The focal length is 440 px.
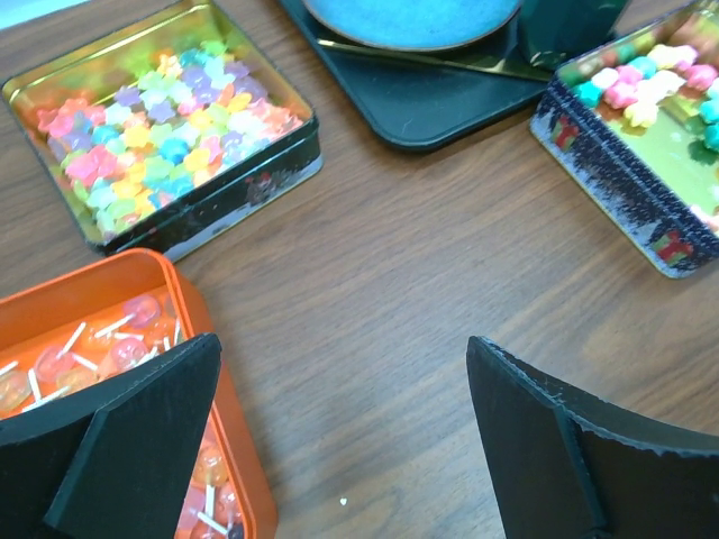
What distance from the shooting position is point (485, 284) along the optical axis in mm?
309

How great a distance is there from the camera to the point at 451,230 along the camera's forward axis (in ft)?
1.068

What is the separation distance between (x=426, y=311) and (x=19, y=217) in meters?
0.315

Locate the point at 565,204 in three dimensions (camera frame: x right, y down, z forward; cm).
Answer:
(15.2, -5.2, 33.4)

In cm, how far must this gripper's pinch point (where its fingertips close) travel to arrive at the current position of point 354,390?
14.2

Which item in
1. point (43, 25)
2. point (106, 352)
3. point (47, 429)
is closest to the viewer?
point (47, 429)

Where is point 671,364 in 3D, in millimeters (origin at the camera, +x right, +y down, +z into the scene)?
(202, 60, 287)

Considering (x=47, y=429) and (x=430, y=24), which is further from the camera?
(x=430, y=24)

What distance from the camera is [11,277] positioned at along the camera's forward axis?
12.25 inches

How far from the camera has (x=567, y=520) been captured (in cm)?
7.8

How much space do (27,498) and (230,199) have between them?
10.17 inches

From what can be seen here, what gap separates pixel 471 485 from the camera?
25.9cm

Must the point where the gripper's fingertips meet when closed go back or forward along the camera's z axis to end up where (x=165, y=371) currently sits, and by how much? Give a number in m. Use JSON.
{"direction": "back", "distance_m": 0.041}

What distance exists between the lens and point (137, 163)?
0.337 m

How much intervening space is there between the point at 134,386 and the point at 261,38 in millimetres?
397

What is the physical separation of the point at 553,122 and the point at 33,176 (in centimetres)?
41.1

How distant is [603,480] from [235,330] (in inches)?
10.29

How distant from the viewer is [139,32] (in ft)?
1.149

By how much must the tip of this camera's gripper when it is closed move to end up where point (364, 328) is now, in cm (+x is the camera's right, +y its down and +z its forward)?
(0.7, 1.3, 14.8)

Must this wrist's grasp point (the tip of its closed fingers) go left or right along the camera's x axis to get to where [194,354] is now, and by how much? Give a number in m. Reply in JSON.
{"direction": "left", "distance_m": 0.041}

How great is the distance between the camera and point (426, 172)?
1.134 ft

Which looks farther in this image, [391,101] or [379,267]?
[391,101]

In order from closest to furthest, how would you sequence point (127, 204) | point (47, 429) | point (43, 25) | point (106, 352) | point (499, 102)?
point (47, 429) < point (106, 352) < point (127, 204) < point (499, 102) < point (43, 25)

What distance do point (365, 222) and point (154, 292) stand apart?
0.156 metres

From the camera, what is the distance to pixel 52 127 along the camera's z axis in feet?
1.130

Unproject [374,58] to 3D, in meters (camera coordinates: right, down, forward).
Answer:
(0.007, -0.192, 0.390)

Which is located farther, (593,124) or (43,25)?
(43,25)
